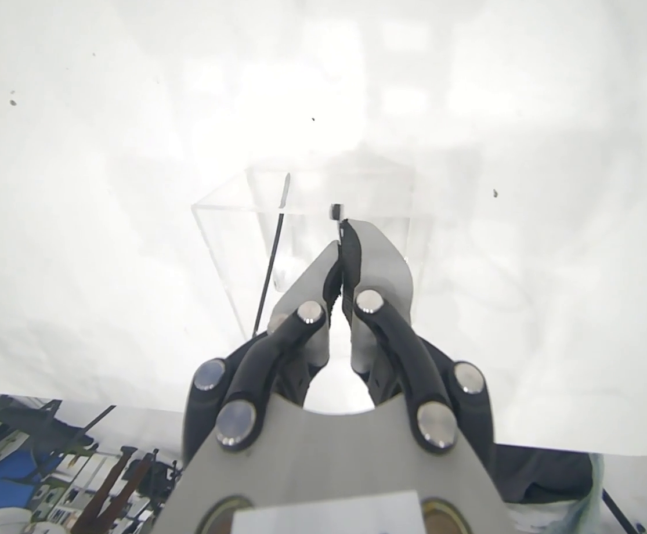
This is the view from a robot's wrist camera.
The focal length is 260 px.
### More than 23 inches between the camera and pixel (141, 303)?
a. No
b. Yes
a.

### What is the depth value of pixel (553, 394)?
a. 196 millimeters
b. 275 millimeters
a.

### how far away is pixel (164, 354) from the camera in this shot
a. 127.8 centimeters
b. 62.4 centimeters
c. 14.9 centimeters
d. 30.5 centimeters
d.

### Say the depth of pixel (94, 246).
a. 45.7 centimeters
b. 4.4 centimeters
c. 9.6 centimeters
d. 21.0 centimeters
d.

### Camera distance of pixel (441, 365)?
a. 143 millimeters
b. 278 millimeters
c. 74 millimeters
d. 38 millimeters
c.

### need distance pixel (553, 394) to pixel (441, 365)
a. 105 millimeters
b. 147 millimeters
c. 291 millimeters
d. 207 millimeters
d.

